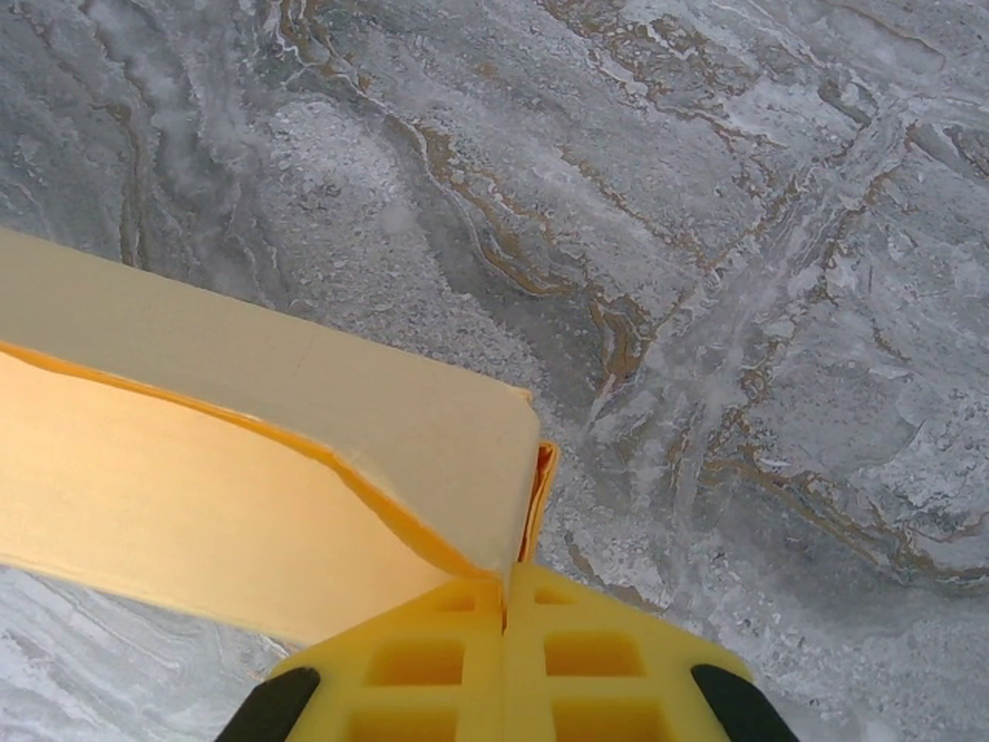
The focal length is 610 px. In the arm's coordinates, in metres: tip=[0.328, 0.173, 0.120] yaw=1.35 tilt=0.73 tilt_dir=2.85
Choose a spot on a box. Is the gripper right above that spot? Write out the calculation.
Box: at (232, 464)
Going straight down, the gripper lands at: (483, 574)
Gap right in the picture ≈ -0.038 m
Gap up in the picture ≈ 0.020 m
Picture right, in the arm's axes = (cos(yaw), sin(yaw)) = (cos(1.35), sin(1.35)) = (0.219, 0.976)
Picture up, in the arm's axes = (-sin(yaw), cos(yaw)) = (-0.976, 0.219)
Move = gap right × picture right + gap up × picture up = -0.038 × (0.219, 0.976) + 0.020 × (-0.976, 0.219) = (-0.028, -0.033) m
Goal = tip + move = (0.328, 0.173) + (-0.028, -0.033) = (0.300, 0.140) m
Distance to move = √((-0.028)² + (-0.033)²) = 0.043 m
Lined up (within 0.02 m)? 0.043 ≥ 0.02, so no
